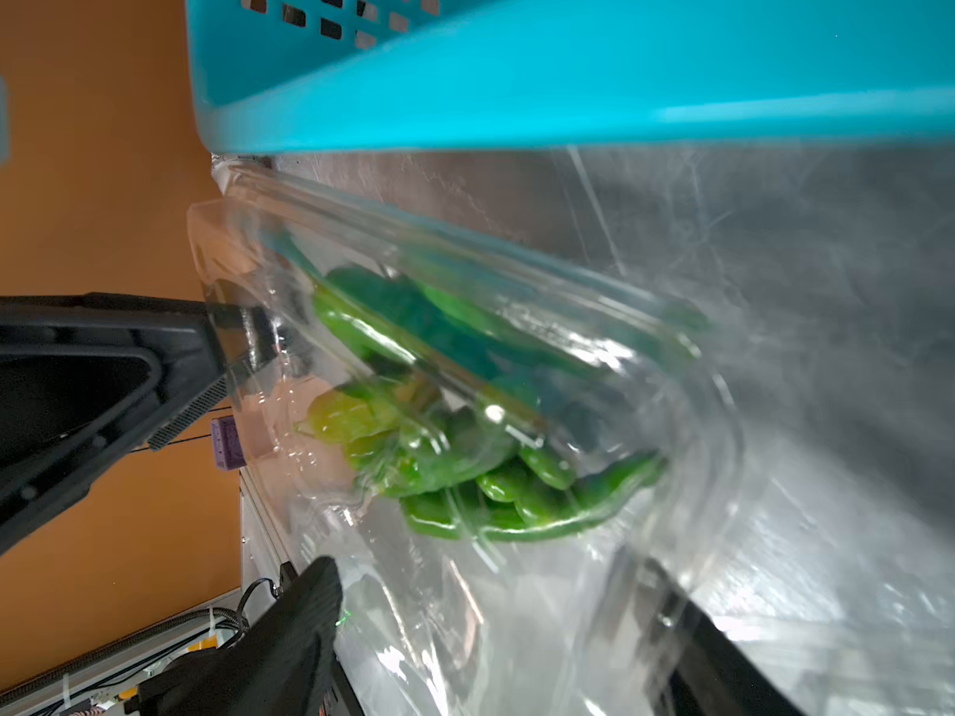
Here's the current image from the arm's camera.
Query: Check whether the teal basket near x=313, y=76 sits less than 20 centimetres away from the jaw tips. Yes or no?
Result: Yes.
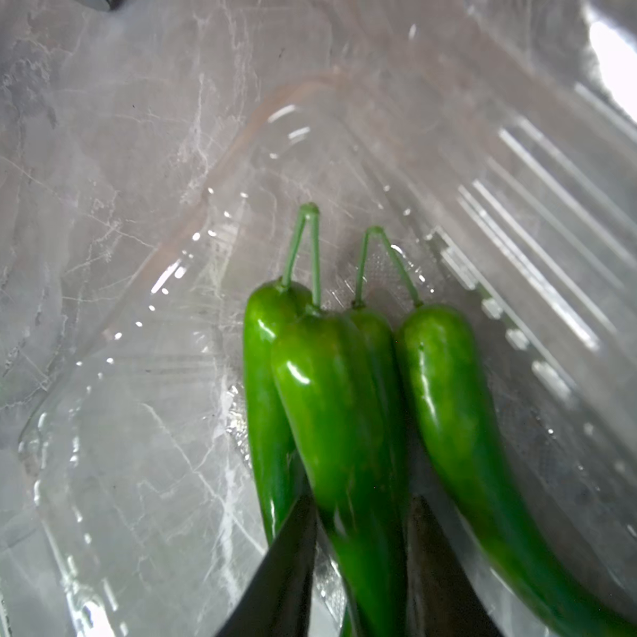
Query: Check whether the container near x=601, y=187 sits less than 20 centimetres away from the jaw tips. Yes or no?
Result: Yes.
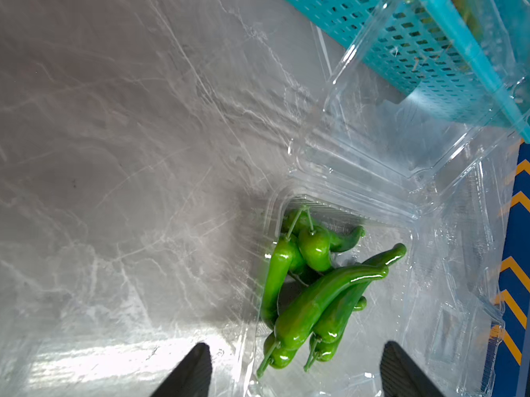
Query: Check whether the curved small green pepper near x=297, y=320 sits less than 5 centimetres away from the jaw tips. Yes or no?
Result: No.
